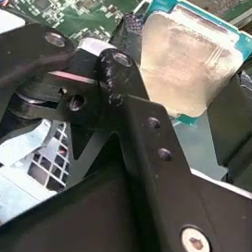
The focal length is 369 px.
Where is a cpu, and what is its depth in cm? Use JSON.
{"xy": [183, 65], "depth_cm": 14.7}
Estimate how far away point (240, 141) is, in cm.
12.9
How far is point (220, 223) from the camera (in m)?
0.078
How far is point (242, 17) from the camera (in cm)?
30.1
